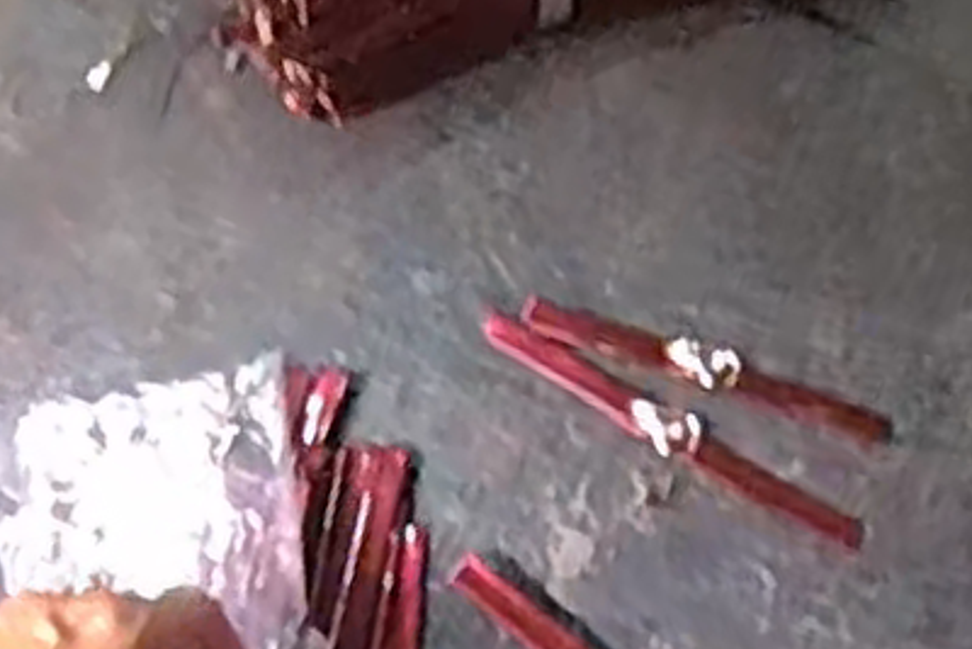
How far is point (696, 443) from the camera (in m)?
0.604
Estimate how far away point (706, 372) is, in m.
0.612
